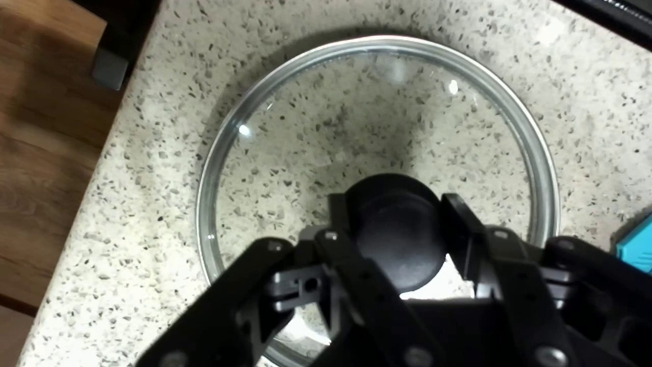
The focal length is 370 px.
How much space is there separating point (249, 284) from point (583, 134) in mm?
205

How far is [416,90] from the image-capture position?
20.2 centimetres

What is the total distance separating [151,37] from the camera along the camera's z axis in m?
0.194

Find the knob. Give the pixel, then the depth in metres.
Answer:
[400,250], 0.157 metres

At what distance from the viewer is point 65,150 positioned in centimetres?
101.1

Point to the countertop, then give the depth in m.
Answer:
(138, 219), 0.202 m

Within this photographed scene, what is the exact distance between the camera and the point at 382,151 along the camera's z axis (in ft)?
0.671

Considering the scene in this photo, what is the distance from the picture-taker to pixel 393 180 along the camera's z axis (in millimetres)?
165

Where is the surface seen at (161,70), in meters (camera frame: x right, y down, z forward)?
(-0.087, -0.060, 0.194)

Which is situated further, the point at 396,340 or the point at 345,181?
the point at 345,181

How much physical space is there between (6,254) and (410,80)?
127.8 cm

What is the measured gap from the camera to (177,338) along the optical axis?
8.3 cm

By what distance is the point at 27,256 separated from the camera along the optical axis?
3.407ft

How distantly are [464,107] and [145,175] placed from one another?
0.577ft

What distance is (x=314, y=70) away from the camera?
0.198 m

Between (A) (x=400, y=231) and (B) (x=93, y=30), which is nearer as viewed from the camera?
(A) (x=400, y=231)

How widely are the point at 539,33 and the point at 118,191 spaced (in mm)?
242

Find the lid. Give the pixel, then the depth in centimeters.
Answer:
[367, 123], 20.2 centimeters

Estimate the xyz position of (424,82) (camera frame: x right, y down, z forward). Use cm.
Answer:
(5.2, -5.5, 20.2)

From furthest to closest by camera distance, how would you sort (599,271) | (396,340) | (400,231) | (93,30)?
(93,30) > (400,231) > (599,271) > (396,340)
